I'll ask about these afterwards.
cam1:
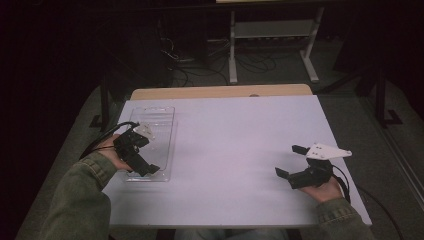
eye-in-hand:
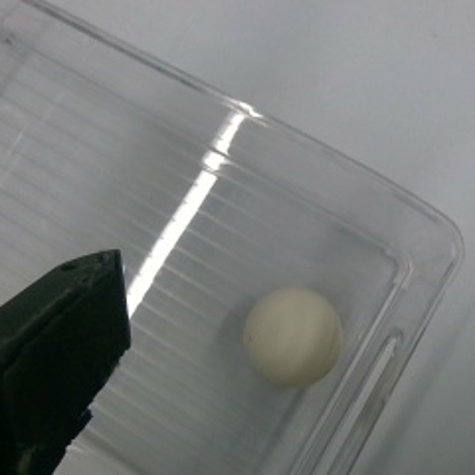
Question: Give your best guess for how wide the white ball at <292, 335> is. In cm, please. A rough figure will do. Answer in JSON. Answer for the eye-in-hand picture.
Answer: {"estimate_cm": 5}

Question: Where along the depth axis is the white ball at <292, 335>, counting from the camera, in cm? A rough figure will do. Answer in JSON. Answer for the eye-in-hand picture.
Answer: {"estimate_cm": 20}

